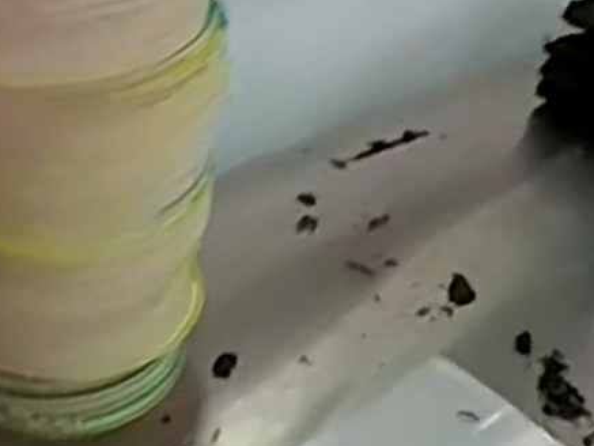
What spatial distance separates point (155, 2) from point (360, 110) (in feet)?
1.620

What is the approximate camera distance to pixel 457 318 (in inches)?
26.07

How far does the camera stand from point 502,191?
87.7cm

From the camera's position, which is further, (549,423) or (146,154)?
(549,423)

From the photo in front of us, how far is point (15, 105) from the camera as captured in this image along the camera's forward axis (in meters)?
0.444

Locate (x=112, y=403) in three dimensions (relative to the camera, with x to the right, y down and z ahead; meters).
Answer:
(-0.099, 0.097, 0.565)

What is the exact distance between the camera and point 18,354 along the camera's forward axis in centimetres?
52.6

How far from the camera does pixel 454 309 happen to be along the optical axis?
0.667 meters

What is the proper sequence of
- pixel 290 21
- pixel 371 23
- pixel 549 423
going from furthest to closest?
pixel 371 23 > pixel 290 21 > pixel 549 423

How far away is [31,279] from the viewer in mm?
496

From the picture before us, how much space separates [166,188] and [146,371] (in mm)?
122

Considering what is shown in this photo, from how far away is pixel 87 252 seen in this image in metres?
0.488

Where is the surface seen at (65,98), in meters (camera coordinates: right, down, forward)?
(-0.098, -0.053, 0.446)

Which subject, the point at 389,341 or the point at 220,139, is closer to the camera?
the point at 389,341

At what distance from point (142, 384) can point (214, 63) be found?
0.183 metres

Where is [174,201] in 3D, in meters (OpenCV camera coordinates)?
(-0.058, -0.010, 0.505)

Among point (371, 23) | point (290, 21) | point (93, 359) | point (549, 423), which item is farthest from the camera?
point (371, 23)

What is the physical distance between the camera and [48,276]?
0.494 meters

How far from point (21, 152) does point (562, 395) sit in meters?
0.329

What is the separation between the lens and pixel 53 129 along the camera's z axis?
454 millimetres

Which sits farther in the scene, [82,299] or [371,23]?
[371,23]

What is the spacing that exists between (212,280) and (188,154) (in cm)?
24.9

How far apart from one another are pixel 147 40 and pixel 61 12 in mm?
41
